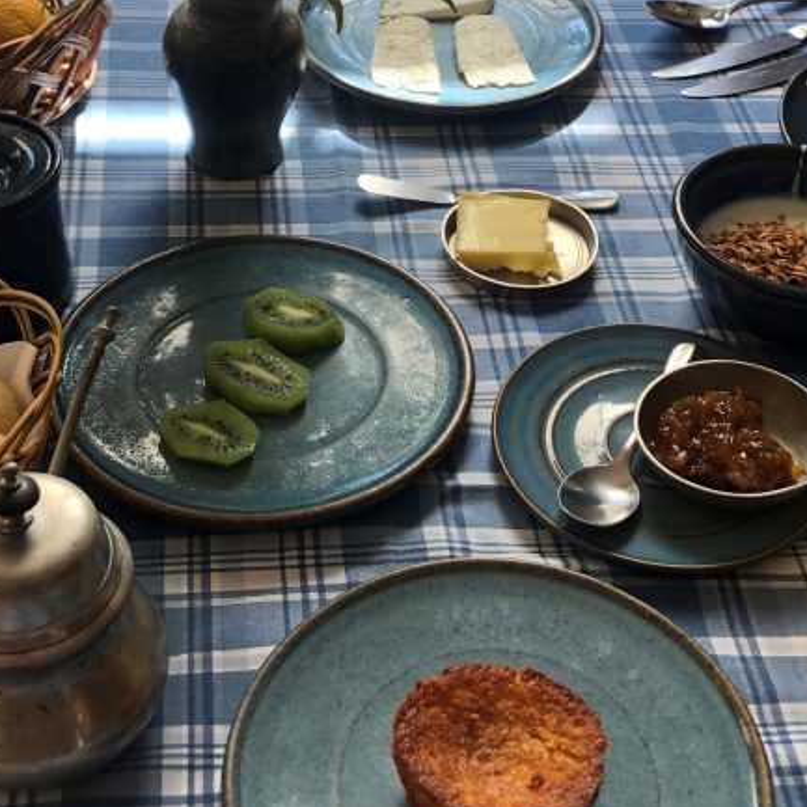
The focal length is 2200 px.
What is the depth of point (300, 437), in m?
1.111
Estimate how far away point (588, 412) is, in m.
1.136
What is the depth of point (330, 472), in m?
1.088
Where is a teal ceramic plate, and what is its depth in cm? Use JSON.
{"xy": [306, 446], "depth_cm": 110.5}
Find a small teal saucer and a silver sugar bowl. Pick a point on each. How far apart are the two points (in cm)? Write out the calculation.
Small teal saucer: at (599, 422), depth ≈ 113.1 cm
Silver sugar bowl: at (28, 640), depth ≈ 90.7 cm
Gap in the image plane ≈ 25.7 cm
Depth gap = 113.1 - 90.7 = 22.4 cm
Distance = sqrt(gap in the image plane^2 + depth gap^2) = sqrt(25.7^2 + 22.4^2) = 34.1 cm
